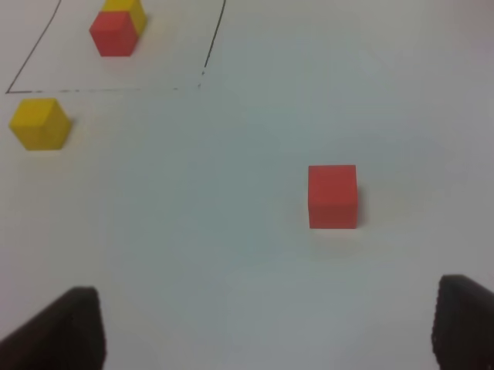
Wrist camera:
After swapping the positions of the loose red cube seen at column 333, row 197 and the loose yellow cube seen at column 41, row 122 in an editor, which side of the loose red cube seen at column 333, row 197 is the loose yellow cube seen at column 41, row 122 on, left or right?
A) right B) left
A) right
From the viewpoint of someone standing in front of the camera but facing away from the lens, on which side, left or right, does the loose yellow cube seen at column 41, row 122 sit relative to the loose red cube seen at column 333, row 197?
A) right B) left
B) left
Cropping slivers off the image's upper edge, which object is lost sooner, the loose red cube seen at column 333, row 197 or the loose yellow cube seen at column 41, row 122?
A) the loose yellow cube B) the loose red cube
A) the loose yellow cube
